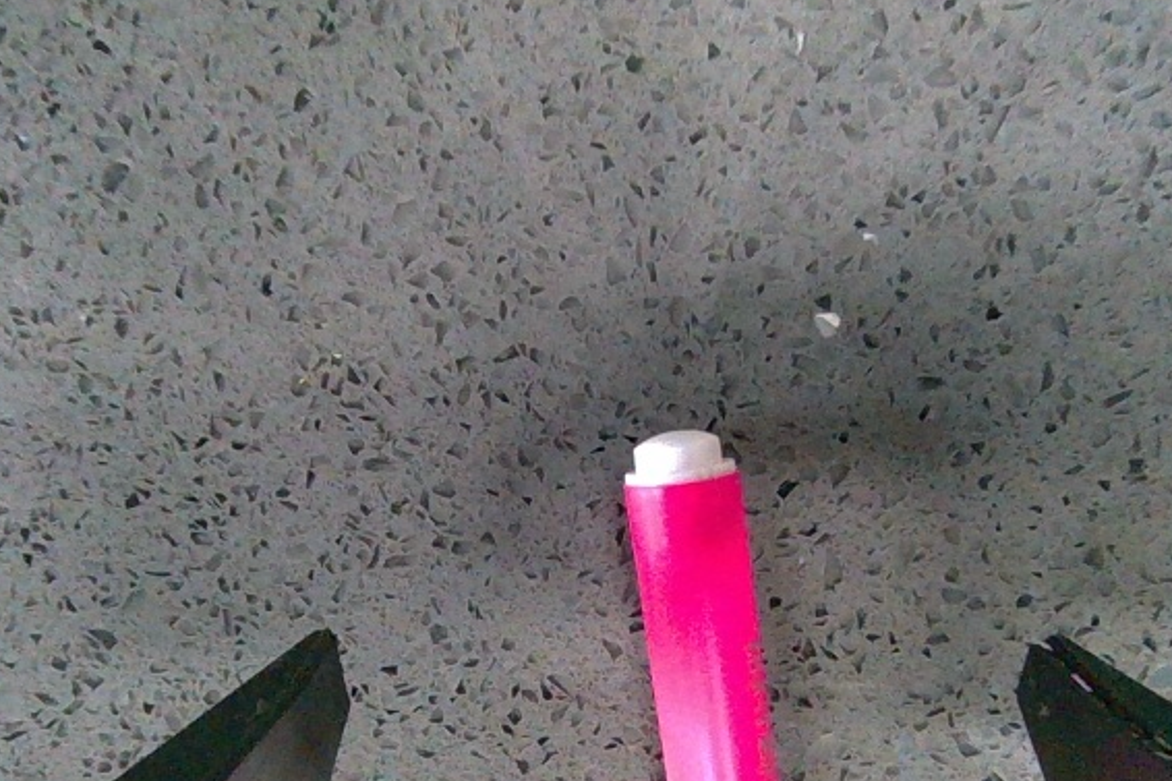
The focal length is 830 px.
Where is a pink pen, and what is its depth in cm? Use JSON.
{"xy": [709, 692], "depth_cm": 10.7}
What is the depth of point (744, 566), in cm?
10.8
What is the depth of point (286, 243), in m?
0.120
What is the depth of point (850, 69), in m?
0.111
